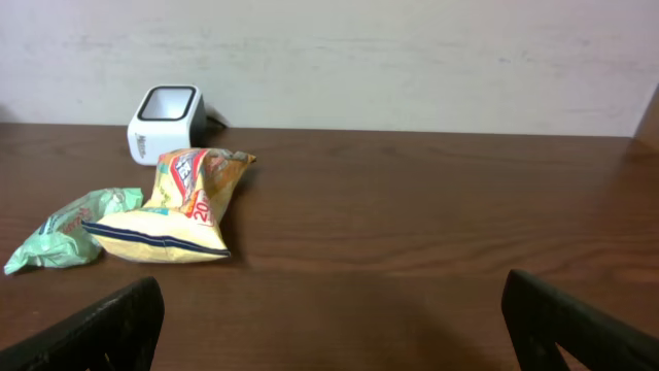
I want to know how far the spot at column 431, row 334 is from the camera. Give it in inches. 10.4 inches
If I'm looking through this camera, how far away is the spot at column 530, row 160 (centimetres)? 52.7 centimetres
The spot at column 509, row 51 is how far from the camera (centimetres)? 54.2 centimetres
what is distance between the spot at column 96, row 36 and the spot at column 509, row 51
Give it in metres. 0.676 metres
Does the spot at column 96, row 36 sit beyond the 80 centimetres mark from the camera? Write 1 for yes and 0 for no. 0
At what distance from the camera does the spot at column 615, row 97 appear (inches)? 22.7 inches
